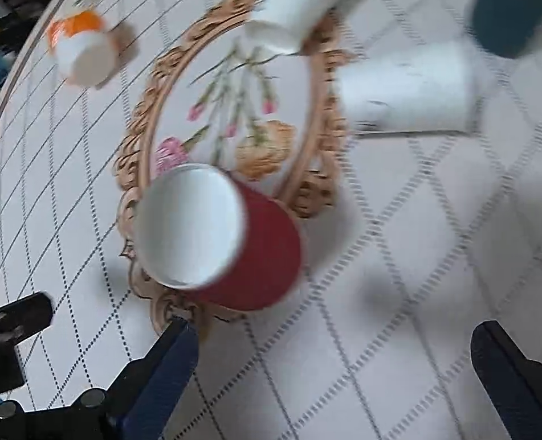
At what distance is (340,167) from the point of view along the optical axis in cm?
26.8

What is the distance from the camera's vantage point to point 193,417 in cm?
25.2

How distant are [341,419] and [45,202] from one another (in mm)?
369

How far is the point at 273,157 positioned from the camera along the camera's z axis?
284 millimetres

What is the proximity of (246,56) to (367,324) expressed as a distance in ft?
0.869

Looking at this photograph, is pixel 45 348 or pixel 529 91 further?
pixel 45 348

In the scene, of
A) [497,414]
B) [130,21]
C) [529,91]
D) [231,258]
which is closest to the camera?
[231,258]

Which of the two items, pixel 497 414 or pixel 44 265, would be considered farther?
pixel 44 265

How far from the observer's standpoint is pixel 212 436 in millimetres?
245

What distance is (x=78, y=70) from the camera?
31.6cm

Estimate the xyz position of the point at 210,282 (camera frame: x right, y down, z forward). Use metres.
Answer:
(-0.029, 0.029, 0.161)

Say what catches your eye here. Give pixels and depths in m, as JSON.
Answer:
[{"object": "red paper cup", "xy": [245, 243], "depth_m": 0.163}, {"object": "oval floral tray", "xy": [200, 89], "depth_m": 0.318}, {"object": "orange-banded cup", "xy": [80, 49], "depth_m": 0.301}]

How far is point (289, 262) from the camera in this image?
23.2 centimetres

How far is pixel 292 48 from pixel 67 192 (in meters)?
0.272

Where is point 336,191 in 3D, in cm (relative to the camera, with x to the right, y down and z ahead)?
(5.0, -2.2, 26.5)

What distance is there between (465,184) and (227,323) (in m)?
0.216

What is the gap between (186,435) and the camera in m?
0.250

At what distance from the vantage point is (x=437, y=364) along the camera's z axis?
8.61 inches
